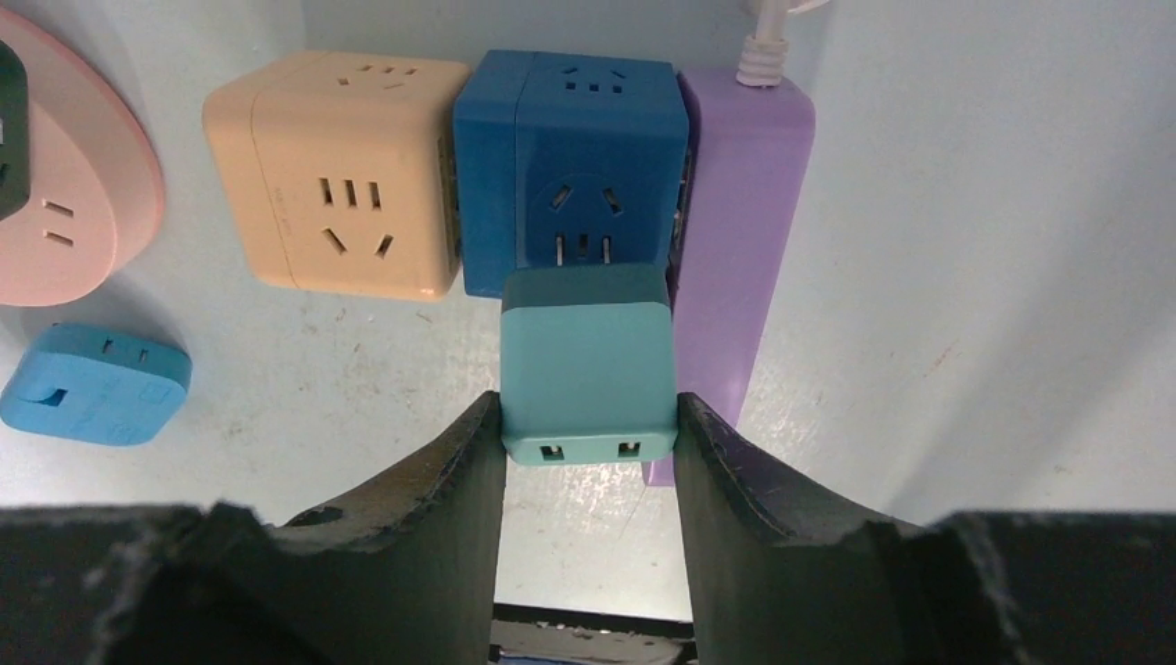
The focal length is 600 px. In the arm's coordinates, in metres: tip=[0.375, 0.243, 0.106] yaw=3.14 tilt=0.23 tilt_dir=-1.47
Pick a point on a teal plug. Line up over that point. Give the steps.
Teal plug: pixel (590, 394)
Going straight down, the gripper lands at: (589, 405)
Gap right in the image ≈ 0.001 m
Gap up in the image ≈ 0.012 m
Image right, in the arm's axes = (cos(yaw), sin(yaw)) = (cos(3.14), sin(3.14)) = (-1.000, 0.002)
Image up, in the arm's axes = (-sin(yaw), cos(yaw)) = (-0.002, -1.000)
Move = gap right × image right + gap up × image up = 0.001 × (-1.000, 0.002) + 0.012 × (-0.002, -1.000) = (-0.001, -0.012) m
New position = tip + move = (0.375, 0.243) + (-0.001, -0.012) = (0.374, 0.231) m
Length of the move = √((-0.001)² + (-0.012)²) = 0.012 m
Lined up already (within 0.02 m)? 0.012 < 0.02, so yes
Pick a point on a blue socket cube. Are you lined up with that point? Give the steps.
Blue socket cube: pixel (96, 391)
Going straight down, the gripper lands at: (589, 405)
Gap right in the image ≈ -0.213 m
Gap up in the image ≈ -0.063 m, after correcting for the viewing angle (in raw pixels, the point is above the landing spot)
Image right, in the arm's axes = (cos(yaw), sin(yaw)) = (cos(3.14), sin(3.14)) = (-1.000, 0.002)
Image up, in the arm's axes = (-sin(yaw), cos(yaw)) = (-0.002, -1.000)
Move = gap right × image right + gap up × image up = -0.213 × (-1.000, 0.002) + (-0.063) × (-0.002, -1.000) = (0.213, 0.063) m
New position = tip + move = (0.375, 0.243) + (0.213, 0.063) = (0.588, 0.306) m
Length of the move = √(0.213² + 0.063²) = 0.222 m
Lined up (within 0.02 m)? 0.222 ≥ 0.02, so no
